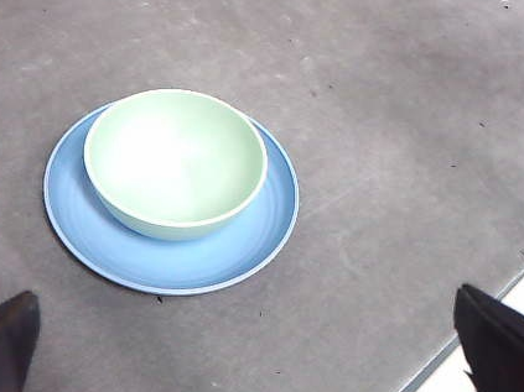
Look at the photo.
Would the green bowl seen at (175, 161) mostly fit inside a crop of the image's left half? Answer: Yes.
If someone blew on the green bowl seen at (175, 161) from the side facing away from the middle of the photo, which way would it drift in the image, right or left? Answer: Right.
